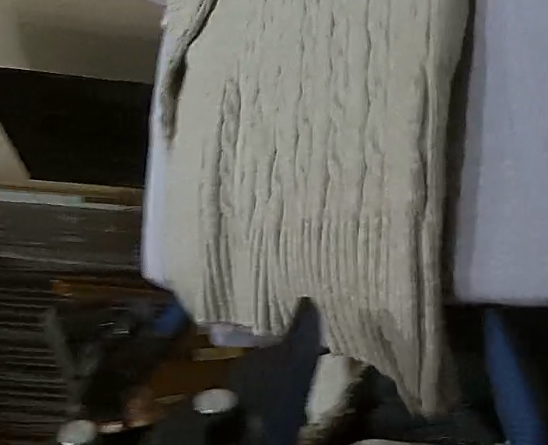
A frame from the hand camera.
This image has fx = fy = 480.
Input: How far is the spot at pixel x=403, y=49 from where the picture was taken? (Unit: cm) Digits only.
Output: 12.9
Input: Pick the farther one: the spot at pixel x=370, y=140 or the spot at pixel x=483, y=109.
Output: spot at pixel x=370, y=140
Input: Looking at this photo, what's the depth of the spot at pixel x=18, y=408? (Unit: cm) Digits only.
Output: 416.0
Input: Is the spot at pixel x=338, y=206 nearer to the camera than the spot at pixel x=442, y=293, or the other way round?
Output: spot at pixel x=442, y=293
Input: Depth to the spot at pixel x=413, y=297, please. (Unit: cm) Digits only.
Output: 12.2
